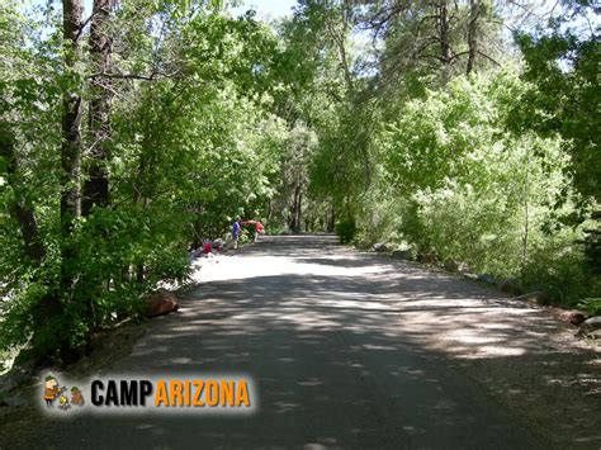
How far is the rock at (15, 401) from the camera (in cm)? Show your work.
Edge pixels: (5, 404), (25, 399)
Physical size ≈ 26.6 cm
Size in the image = √((25 − 5)² + (404 − 399)²) = 21 px
Focal length ≈ 600 px
Depth = focal length × physical size ÷ size in the image = 600 × 26.6 ÷ 21 = 760.0 cm
